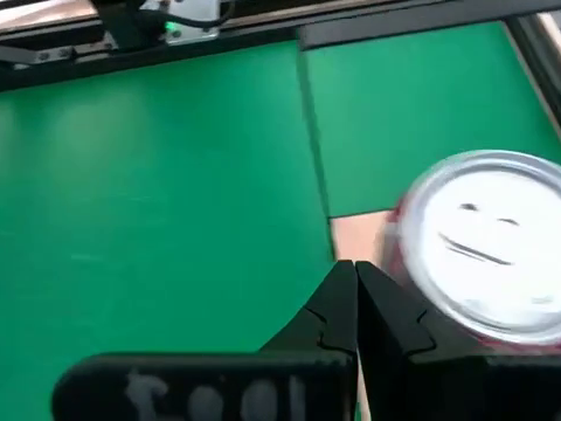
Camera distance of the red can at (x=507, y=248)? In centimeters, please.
roughly 10.9 centimeters
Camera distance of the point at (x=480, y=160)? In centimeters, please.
roughly 11.7 centimeters
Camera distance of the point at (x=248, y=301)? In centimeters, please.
roughly 27.1 centimeters
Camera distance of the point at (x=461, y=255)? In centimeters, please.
roughly 10.9 centimeters
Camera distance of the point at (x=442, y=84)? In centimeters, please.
roughly 32.9 centimeters
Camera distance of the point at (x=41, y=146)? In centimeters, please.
roughly 37.4 centimeters
